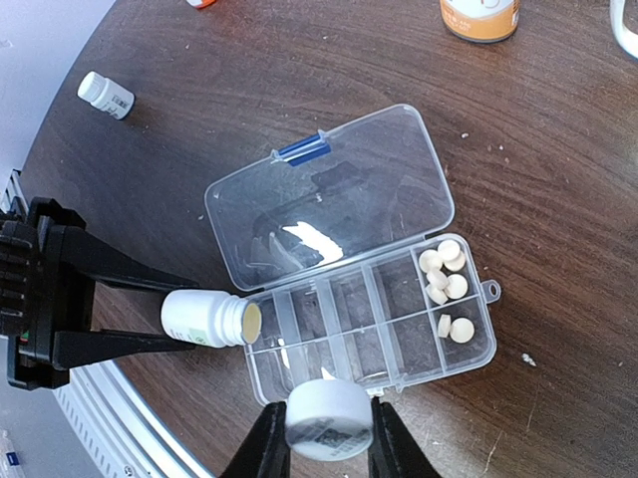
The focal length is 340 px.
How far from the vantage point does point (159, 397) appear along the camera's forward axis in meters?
0.218

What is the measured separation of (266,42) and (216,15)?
0.325ft

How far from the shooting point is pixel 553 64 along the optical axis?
15.7cm

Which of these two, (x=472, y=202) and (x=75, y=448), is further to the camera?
(x=75, y=448)

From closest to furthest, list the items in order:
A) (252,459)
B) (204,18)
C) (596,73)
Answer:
(252,459) → (596,73) → (204,18)

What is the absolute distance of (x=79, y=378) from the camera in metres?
0.260

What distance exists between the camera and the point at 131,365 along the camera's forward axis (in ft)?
0.769

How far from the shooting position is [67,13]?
409mm

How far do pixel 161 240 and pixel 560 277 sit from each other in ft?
0.872

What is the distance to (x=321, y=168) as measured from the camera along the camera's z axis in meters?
0.201

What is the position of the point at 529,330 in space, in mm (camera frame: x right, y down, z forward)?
(102, 47, 142)

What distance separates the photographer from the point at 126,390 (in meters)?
0.232

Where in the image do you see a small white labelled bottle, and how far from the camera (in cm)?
(105, 95), 27.0 cm

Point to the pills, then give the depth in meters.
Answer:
(440, 274), 0.159 meters

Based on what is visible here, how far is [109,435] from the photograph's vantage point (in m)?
0.231

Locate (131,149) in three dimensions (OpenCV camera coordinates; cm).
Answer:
(-18.8, -8.4, 28.6)

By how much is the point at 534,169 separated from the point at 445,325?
0.096 m

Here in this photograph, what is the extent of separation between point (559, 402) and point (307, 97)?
0.239m

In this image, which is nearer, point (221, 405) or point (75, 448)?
point (221, 405)
